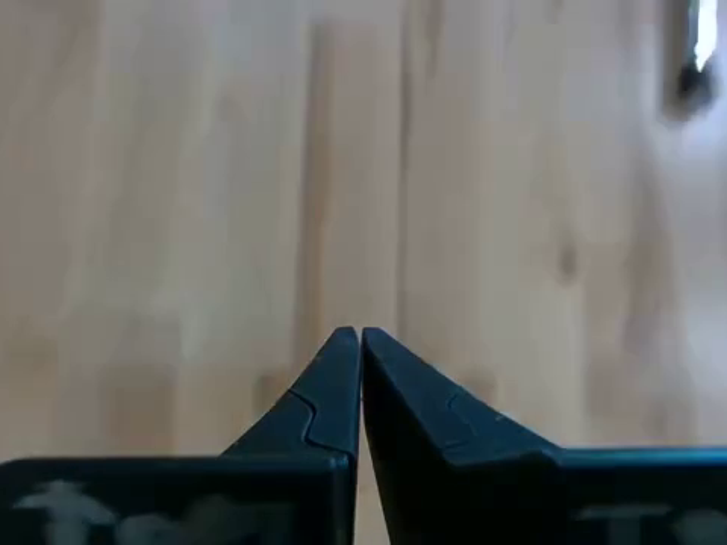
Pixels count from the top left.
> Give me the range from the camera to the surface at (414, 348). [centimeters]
21.4
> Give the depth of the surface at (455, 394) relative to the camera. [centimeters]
7.5
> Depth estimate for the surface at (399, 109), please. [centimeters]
22.7
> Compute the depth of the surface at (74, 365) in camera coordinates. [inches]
6.9
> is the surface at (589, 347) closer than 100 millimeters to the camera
No.
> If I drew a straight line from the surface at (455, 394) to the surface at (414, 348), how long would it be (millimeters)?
140
